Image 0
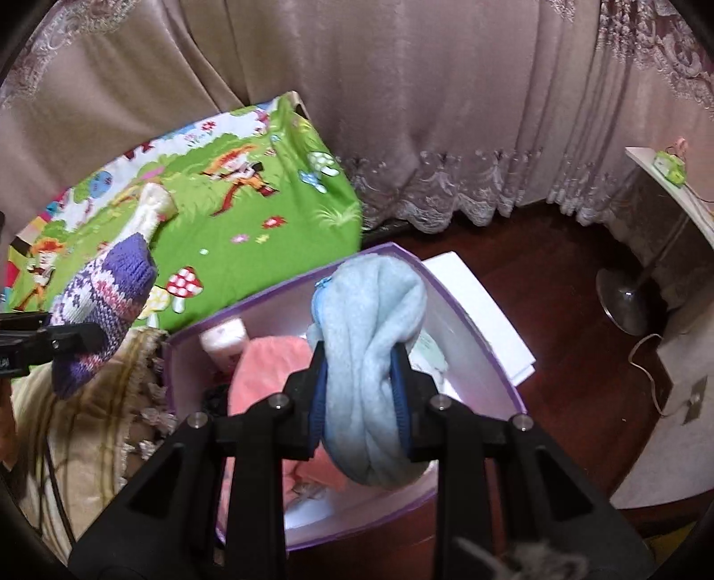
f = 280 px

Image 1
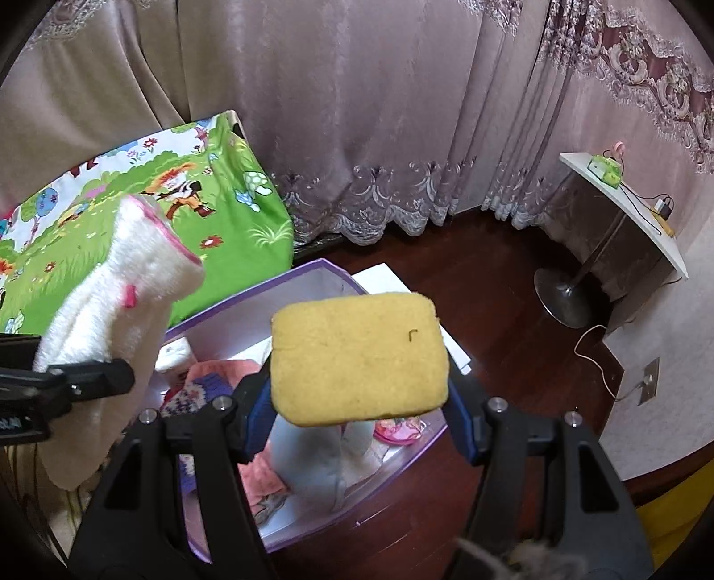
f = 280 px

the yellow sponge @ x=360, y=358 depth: 95 millimeters
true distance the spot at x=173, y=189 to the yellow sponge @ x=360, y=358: 551 millimeters
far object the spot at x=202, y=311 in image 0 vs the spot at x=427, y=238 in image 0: The spot at x=427, y=238 in image 0
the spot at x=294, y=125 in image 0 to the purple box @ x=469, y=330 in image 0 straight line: 434 millimeters
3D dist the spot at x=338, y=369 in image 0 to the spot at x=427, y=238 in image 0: 1141 millimeters
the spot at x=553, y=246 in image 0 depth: 1173 millimeters
